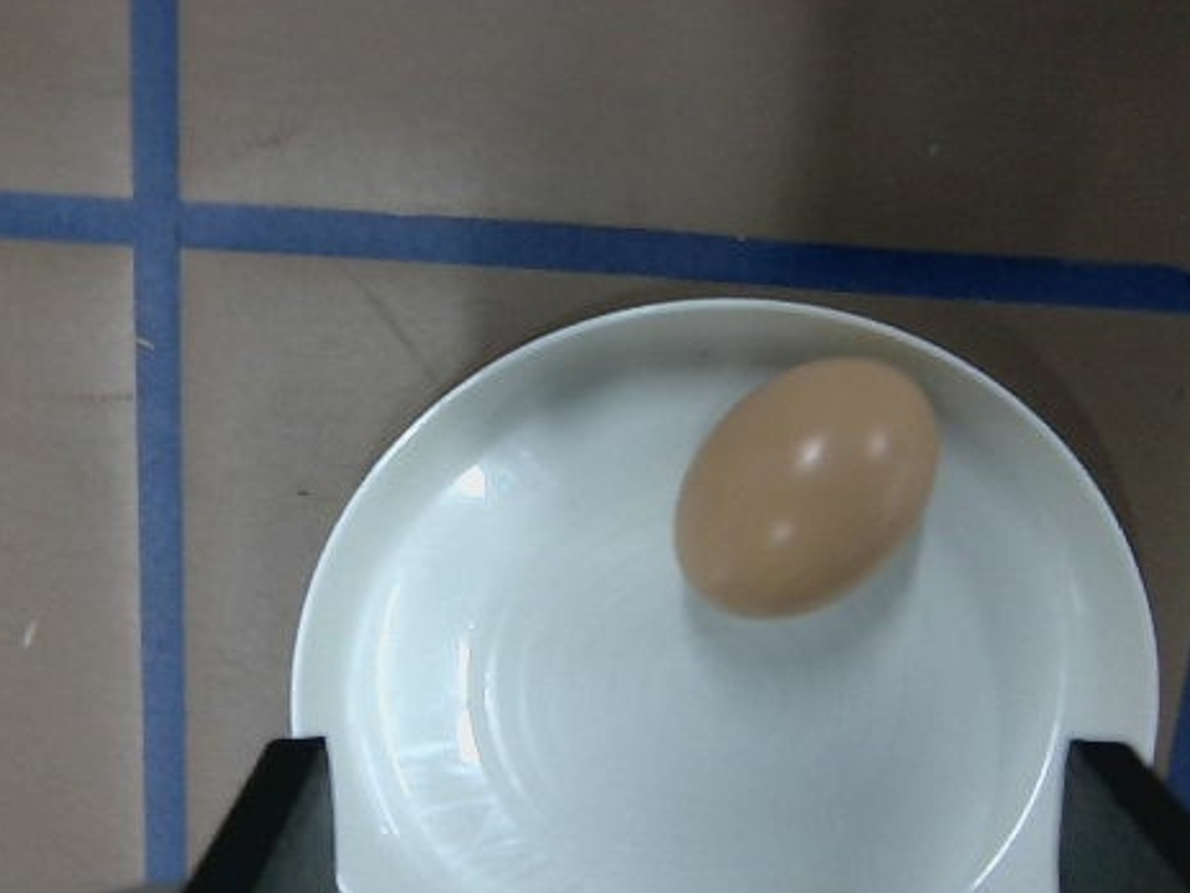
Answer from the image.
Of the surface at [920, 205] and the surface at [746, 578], the surface at [920, 205] is lower.
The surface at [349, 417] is zero millimetres above the table.
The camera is two hundred forty-nine millimetres above the table.
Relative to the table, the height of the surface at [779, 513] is twenty-eight millimetres.
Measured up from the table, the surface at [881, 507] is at twenty-two millimetres.
